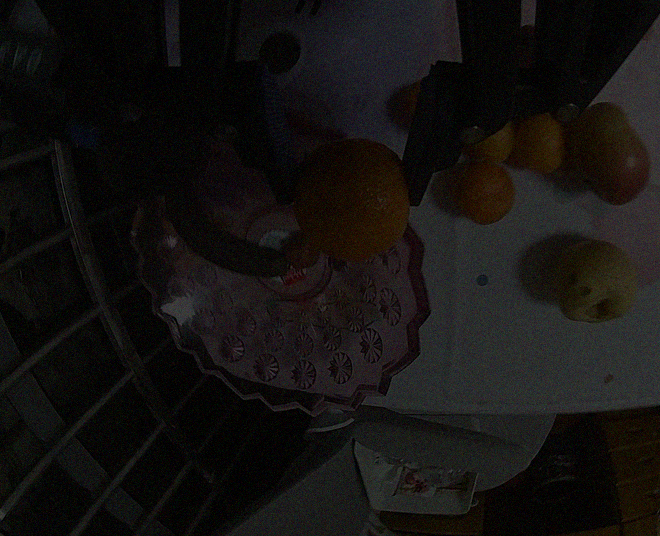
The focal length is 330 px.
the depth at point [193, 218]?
273 mm

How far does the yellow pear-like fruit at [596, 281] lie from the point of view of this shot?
171 mm

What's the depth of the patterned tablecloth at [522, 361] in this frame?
275 mm

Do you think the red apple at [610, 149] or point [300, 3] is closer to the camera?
the red apple at [610, 149]

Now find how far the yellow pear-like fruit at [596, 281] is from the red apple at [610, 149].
91 mm

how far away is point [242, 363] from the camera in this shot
336 mm

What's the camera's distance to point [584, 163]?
155 mm

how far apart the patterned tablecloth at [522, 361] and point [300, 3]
391 mm

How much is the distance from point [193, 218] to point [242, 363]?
162 mm

